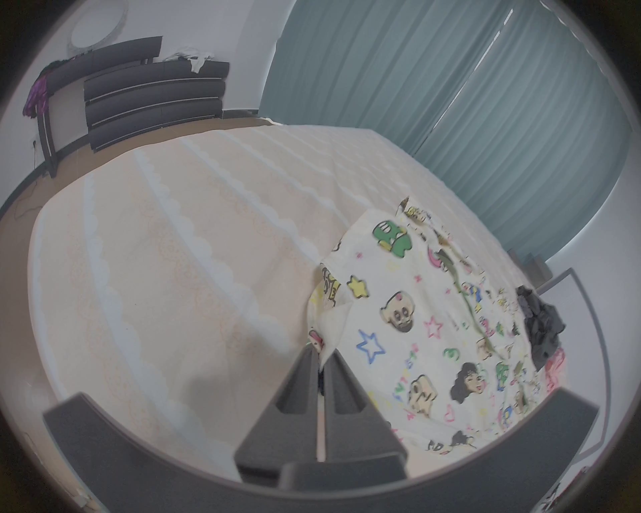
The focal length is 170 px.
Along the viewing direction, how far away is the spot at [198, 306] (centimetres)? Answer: 9.8
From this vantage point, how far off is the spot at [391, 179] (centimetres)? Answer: 41.7
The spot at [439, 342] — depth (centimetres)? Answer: 14.3
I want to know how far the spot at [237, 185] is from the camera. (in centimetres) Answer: 18.0
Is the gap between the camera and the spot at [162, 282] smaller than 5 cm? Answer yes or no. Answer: No
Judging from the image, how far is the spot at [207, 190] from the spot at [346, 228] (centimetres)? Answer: 16.5
